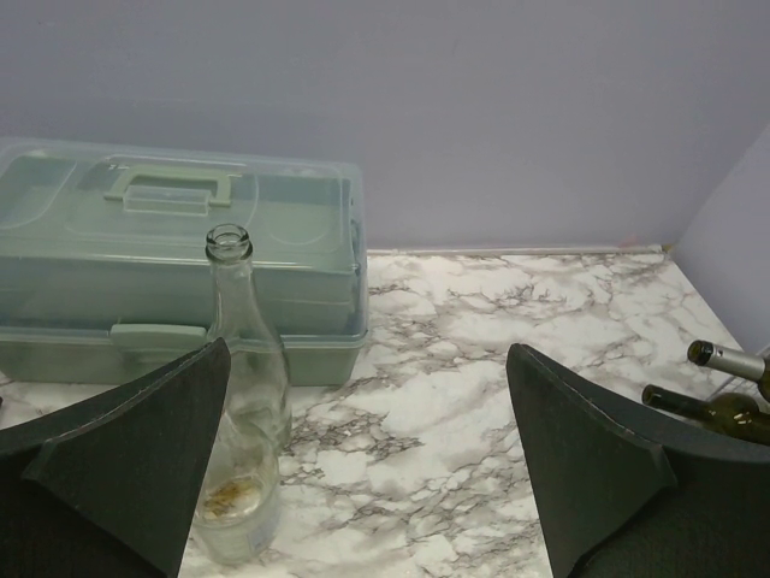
### In a horizontally flipped copy of this image, which side of the bottle at (258,384) would the bare marble at (404,469) be on, left or right?
Left.

### Split the photo with one vertical cut so the bottle at (258,384) and the bare marble at (404,469) land in different parts: is the bottle at (258,384) in the left or right part?
Left.

